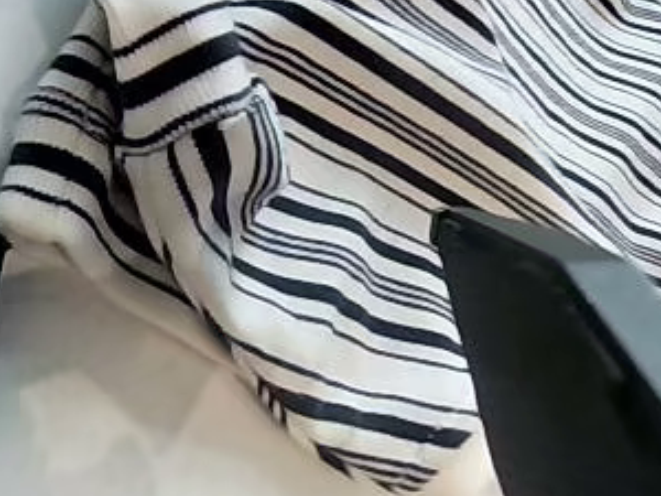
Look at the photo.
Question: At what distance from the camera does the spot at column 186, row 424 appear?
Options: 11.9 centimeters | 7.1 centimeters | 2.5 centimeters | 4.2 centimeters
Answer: 11.9 centimeters

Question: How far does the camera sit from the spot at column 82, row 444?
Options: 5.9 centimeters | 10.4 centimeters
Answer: 10.4 centimeters

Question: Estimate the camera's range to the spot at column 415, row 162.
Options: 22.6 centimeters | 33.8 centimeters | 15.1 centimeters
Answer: 15.1 centimeters

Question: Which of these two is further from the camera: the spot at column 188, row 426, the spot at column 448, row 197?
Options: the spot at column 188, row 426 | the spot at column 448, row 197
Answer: the spot at column 448, row 197

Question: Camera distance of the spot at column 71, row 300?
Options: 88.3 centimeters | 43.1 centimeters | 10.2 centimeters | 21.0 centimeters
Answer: 10.2 centimeters

